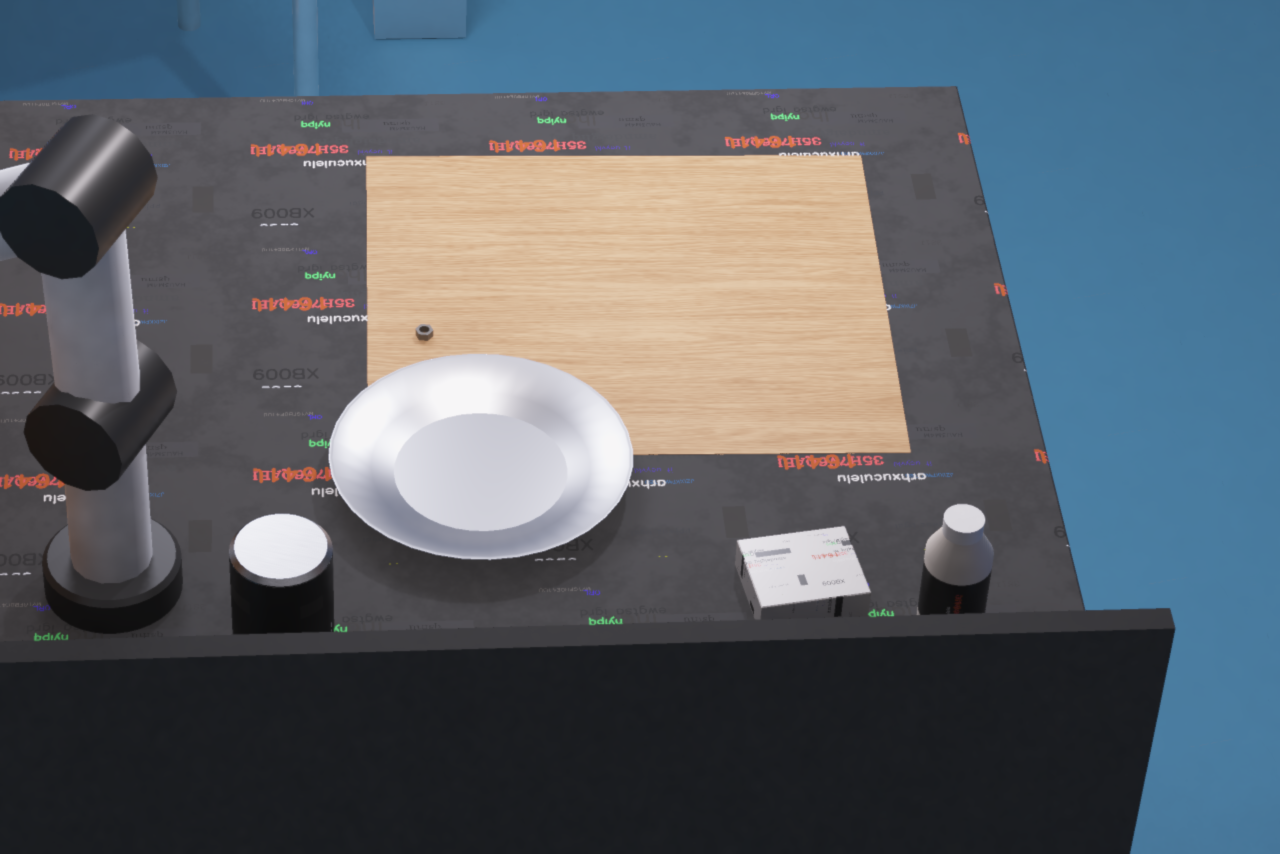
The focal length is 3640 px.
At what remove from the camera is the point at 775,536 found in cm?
275.2

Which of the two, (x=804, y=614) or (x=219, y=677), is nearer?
(x=219, y=677)

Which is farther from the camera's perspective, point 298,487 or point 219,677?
point 298,487

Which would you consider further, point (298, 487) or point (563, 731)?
point (298, 487)

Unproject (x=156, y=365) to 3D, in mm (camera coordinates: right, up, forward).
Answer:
(-345, 44, 2598)

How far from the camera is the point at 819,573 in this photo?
2724 mm

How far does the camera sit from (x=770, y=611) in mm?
2701

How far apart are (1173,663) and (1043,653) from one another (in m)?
1.27

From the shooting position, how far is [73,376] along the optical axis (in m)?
2.54

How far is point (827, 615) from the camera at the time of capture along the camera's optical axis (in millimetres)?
2718

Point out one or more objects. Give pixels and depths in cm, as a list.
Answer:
- box (803, 575): 272.2 cm
- plate (480, 456): 283.6 cm

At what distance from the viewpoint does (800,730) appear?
2544 mm

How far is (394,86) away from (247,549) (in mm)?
1891

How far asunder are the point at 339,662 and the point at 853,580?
449 mm

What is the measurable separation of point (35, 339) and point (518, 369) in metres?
0.39

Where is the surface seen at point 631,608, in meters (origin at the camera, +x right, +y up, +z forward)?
(-0.006, -0.136, 2.726)

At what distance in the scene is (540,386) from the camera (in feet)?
9.46

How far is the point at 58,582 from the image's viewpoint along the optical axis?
2.67 m
